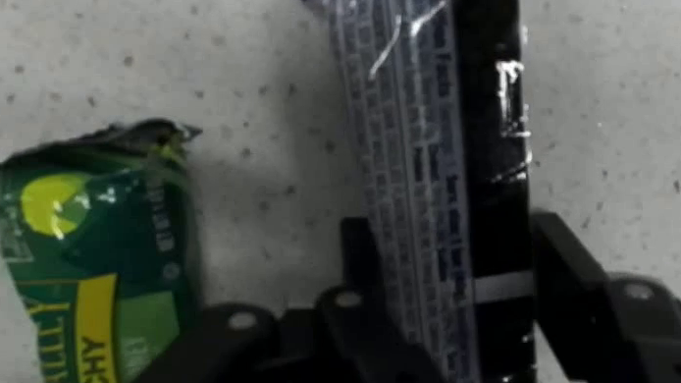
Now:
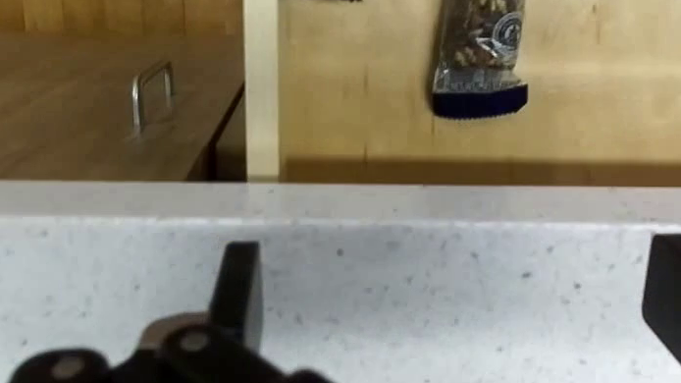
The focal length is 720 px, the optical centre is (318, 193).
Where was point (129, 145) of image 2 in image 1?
out of view
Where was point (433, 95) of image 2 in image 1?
out of view
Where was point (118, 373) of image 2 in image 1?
on the gripper
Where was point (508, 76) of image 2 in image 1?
out of view
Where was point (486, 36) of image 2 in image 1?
out of view
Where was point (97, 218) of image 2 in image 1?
out of view
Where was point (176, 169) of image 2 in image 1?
out of view
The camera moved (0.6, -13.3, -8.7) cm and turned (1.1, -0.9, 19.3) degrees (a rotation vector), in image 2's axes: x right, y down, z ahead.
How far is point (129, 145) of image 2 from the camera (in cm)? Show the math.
Match in image 1: out of view, so can't triangulate
Depth by eye ~ 41.9 cm
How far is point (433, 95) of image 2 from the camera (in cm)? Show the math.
Match in image 1: out of view, so can't triangulate
Depth by eye ~ 35.5 cm
